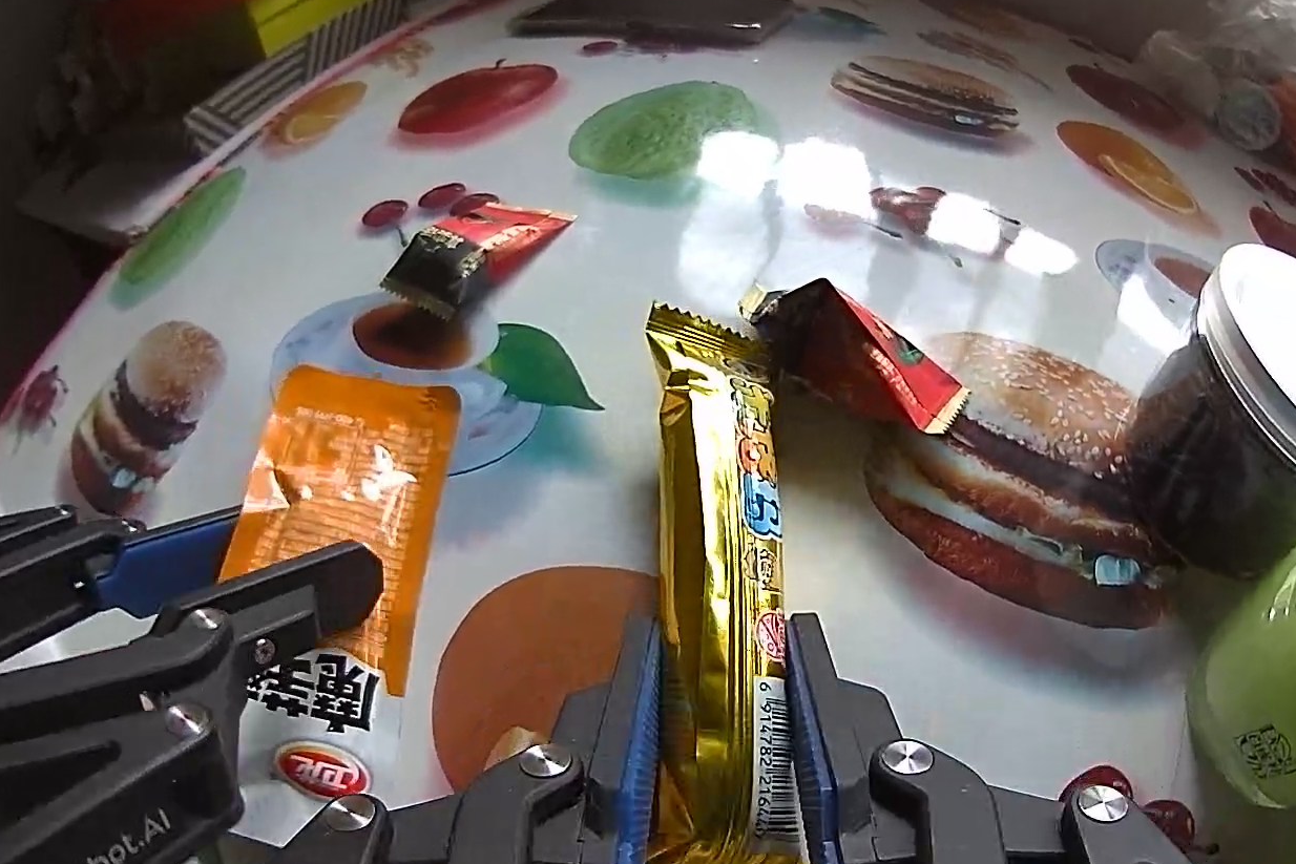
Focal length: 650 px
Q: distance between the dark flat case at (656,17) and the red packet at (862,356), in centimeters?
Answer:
29 cm.
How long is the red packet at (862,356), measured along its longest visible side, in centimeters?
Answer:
5 cm.
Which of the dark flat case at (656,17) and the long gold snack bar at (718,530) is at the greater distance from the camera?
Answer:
The dark flat case.
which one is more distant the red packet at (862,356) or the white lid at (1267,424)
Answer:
The red packet.
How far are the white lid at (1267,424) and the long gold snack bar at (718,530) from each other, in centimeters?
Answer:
11 cm.
